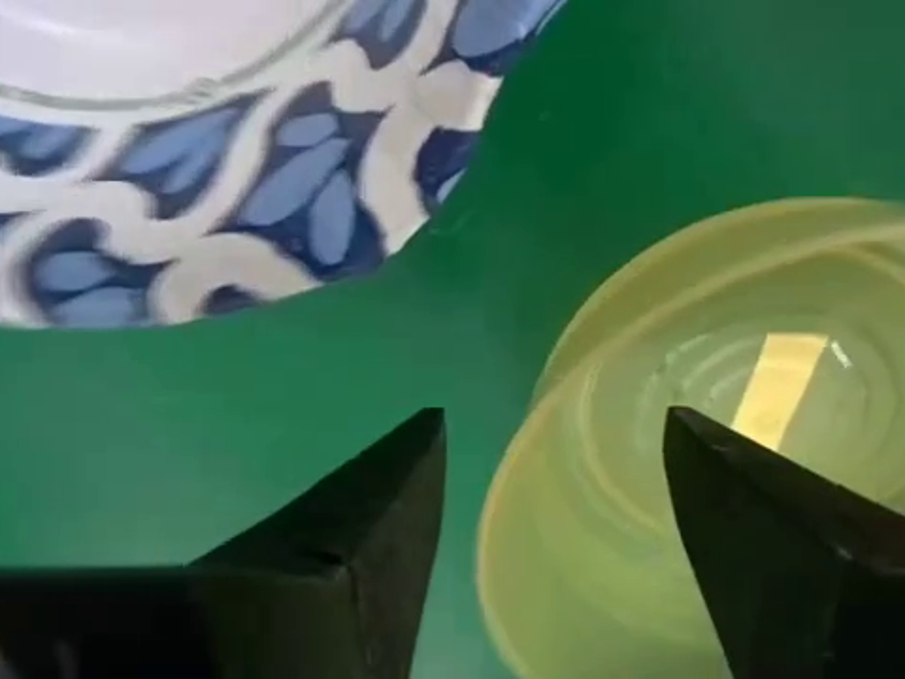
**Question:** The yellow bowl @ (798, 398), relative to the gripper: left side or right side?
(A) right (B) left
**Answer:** A

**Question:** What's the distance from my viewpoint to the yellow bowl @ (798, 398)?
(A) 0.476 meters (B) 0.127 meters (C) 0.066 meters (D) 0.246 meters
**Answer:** B

